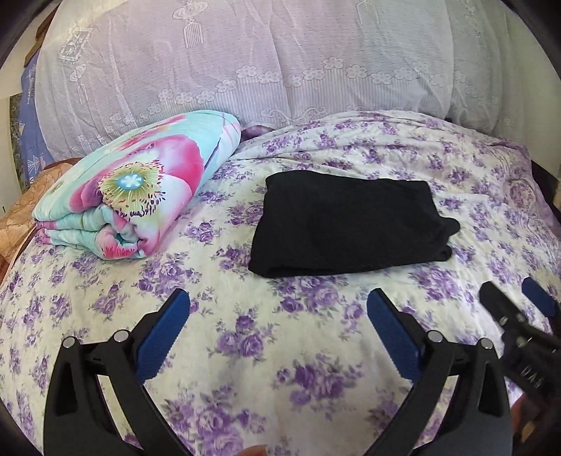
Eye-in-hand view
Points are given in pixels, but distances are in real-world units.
[request] How far is point (256,343) located from point (214,60)? No need to be exact. Reply in plain English.
[reply] The distance separating point (256,343) and point (214,60) is roughly 584 mm.
[request] What's the camera depth reading for point (256,343)? No need to be exact. Reply in plain English.
[reply] Point (256,343) has a depth from the camera of 176 mm.
[request] Report the depth value at point (214,60). No need to be exact. Reply in plain English.
[reply] The image puts point (214,60) at a depth of 393 mm.
[request] What depth does the camera see point (447,230) at? No need to be exact. Reply in plain English.
[reply] In this image, the depth of point (447,230) is roughly 245 mm.
[request] Can you tell if point (197,212) is more than 500 mm away from the camera? Reply YES or NO.
[reply] NO
[request] Say the depth of point (138,100). No need to be exact. Reply in plain English.
[reply] Seen from the camera, point (138,100) lies at a depth of 437 mm.
[request] Kindly provide the distance between point (244,287) and point (155,255). No need to be exact. Reply in plain English.
[reply] distance from point (244,287) to point (155,255) is roughly 128 mm
